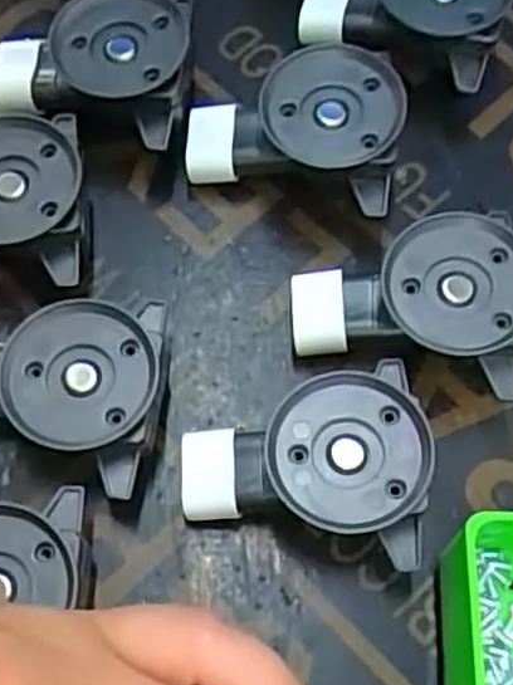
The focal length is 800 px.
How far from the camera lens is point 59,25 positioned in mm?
266

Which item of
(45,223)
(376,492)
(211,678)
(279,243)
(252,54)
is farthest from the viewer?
(252,54)

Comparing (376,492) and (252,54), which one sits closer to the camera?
(376,492)

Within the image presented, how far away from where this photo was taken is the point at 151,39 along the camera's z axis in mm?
262

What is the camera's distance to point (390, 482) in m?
0.205

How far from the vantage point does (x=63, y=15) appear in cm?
26.8

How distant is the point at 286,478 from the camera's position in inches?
8.08

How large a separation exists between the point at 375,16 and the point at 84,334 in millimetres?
151

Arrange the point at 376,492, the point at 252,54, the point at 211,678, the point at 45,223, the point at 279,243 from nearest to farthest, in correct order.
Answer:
the point at 211,678, the point at 376,492, the point at 45,223, the point at 279,243, the point at 252,54

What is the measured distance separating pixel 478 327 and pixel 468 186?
0.068 metres

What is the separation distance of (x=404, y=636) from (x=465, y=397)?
0.074 meters

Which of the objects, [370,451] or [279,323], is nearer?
[370,451]

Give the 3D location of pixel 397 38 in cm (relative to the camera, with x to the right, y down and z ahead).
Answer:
(4.7, -10.1, 28.9)

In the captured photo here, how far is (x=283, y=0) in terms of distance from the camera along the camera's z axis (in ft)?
1.003

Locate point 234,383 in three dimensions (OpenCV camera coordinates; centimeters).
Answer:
(-0.7, 1.3, 24.4)

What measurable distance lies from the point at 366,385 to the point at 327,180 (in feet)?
0.265

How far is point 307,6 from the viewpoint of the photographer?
0.969ft

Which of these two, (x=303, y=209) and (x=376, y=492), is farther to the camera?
(x=303, y=209)

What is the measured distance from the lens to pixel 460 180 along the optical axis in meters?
0.277

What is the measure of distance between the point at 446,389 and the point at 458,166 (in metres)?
0.080

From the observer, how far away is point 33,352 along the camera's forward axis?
216 mm

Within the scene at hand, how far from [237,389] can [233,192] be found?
0.067 meters

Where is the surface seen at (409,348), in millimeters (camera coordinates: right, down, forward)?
(45, 2, 241)
